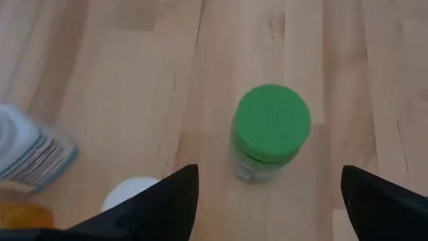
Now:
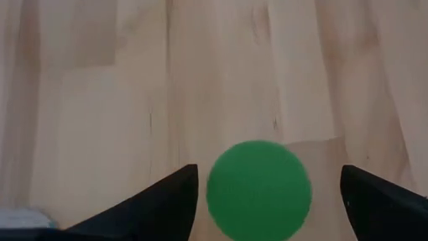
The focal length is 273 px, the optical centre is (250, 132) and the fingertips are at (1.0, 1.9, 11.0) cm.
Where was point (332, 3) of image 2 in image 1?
[336, 22]
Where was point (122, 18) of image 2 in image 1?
out of view
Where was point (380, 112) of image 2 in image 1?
[360, 111]
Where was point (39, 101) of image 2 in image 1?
[79, 47]
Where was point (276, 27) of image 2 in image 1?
[289, 31]
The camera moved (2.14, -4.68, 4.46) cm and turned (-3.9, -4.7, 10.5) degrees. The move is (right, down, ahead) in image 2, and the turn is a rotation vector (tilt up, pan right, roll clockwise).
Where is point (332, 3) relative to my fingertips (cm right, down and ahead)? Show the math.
Same point in image 1: (336, 22)
Lens distortion: small
With the camera's turn undone = (336, 22) rotated by (3.9, 4.7, -10.5) degrees = (340, -21)
Shift in y = -21 - 3 = -24 px
Pixels from centre = -21 - 132 = -153 px
Depth = (focal length · move down - pixels from centre · move ahead) / shift = (273 · (-4.68) - (-153) · 4.46) / (-24) = (-1277.64 - (-682.38)) / (-24) = -595.26 / (-24) = 24.8 cm
Right of the camera ≈ 7.6 cm
Down from the camera ≈ -11.9 cm
Offset = (right, down, depth) - fingertips = (7.6, -11.9, 24.8) - (1.0, 1.9, 11.0) = (6.6, -13.8, 13.8) cm
If I closed now, would that point be between the fingertips? no
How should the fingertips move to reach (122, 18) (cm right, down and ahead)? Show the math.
Same point in image 1: out of view, so can't triangulate
Depth by eye ≈ 25.4 cm
Right of the camera ≈ -12.1 cm
Down from the camera ≈ -10.7 cm
Offset = (right, down, depth) - fingertips = (-12.1, -10.7, 25.4) - (1.0, 1.9, 11.0) = (-13.1, -12.6, 14.4) cm
If I closed now, would that point be between the fingertips? no
